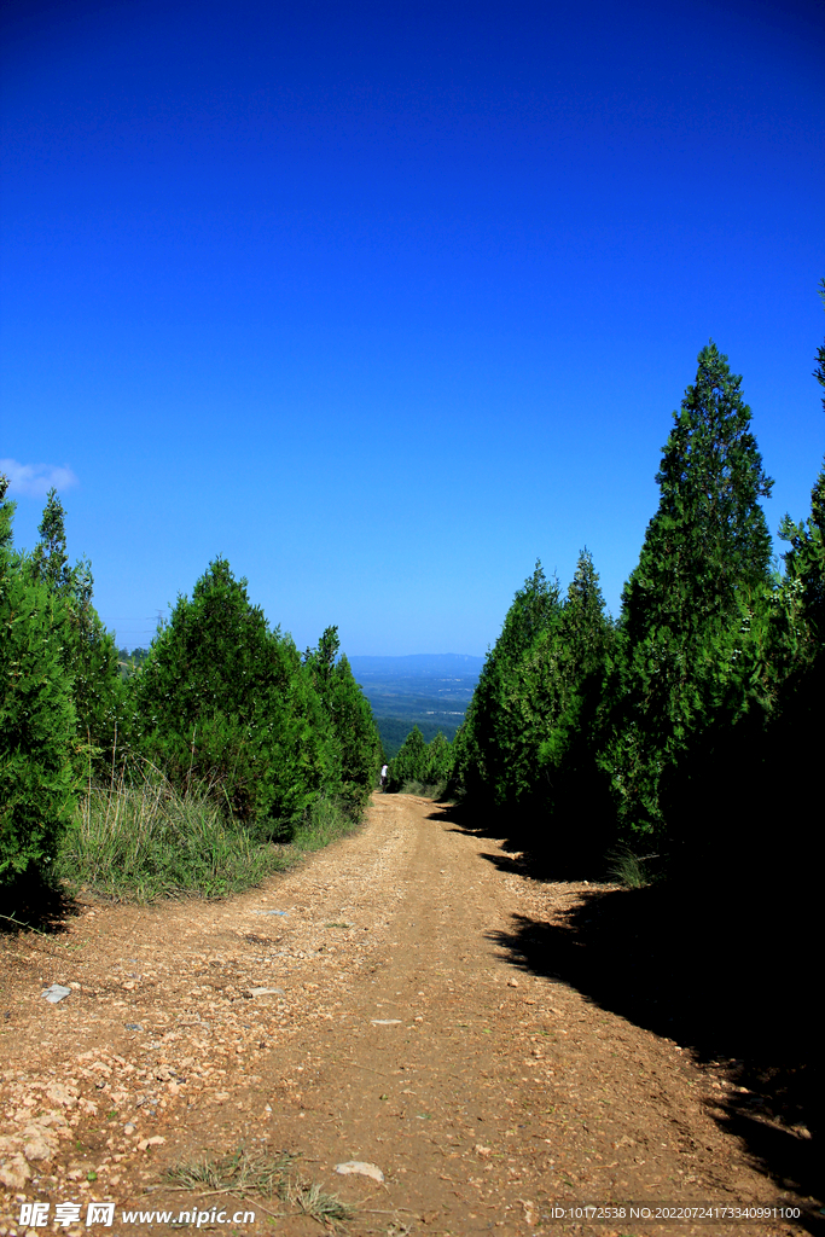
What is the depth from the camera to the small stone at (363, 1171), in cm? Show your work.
Edges: (334, 1166), (384, 1177)
Actual span across the line of sight ≈ 21.7 cm
Apparent span = √((384 − 334)² + (1177 − 1166)²) = 51 px
Focal length ≈ 690 px
Distance from the camera = focal length × actual span / apparent span = 690 × 21.7 / 51 = 293.6 cm
